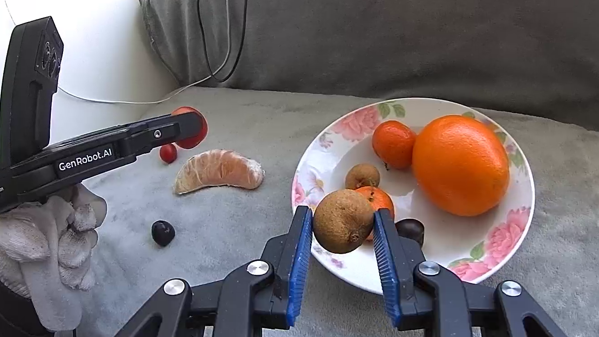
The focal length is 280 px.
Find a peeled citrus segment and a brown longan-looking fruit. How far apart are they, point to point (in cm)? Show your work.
Peeled citrus segment: pixel (220, 171), depth ≈ 26.1 cm
Brown longan-looking fruit: pixel (343, 221), depth ≈ 11.1 cm
Offset in the image plane ≈ 12.1 cm
Depth offset = 26.1 - 11.1 = 15.0 cm
Distance = √(offset in the image plane² + depth offset²) = √(12.1² + 15.0²) = 19.3 cm
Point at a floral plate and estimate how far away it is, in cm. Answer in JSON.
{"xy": [499, 244], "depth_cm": 14.5}
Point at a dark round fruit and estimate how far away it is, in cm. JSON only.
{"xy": [162, 233], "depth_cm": 21.4}
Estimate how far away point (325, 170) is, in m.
0.22
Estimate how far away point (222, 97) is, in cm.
38.5
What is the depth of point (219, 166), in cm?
26.2
